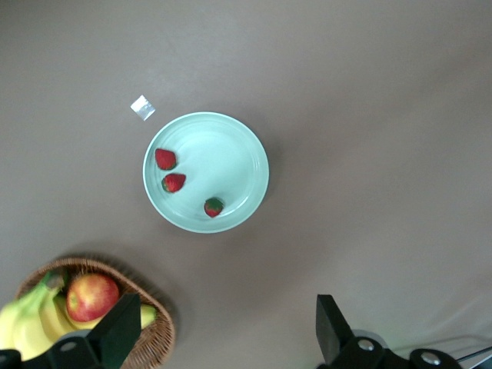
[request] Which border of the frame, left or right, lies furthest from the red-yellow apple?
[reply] right
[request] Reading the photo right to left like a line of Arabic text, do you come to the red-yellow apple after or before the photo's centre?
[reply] after
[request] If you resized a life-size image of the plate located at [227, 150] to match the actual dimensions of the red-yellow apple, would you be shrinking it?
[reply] yes
